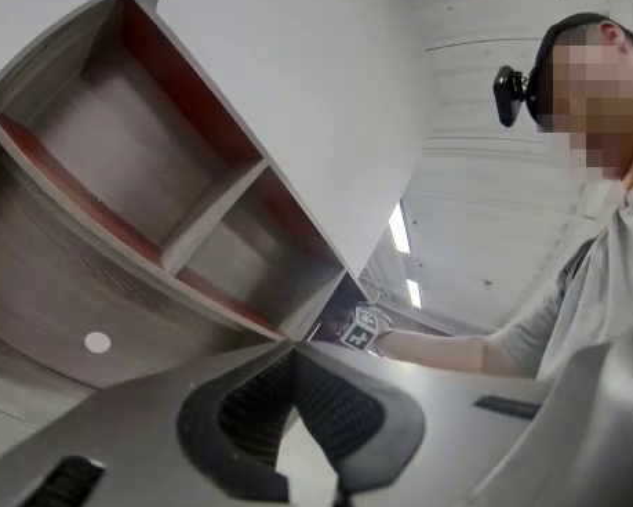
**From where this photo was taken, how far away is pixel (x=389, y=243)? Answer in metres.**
roughly 3.636 m

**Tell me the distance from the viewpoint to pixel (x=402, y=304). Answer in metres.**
roughly 5.734 m

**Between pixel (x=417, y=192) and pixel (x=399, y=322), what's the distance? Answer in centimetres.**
roughly 451.7 cm

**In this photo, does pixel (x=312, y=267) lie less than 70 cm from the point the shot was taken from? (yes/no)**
yes

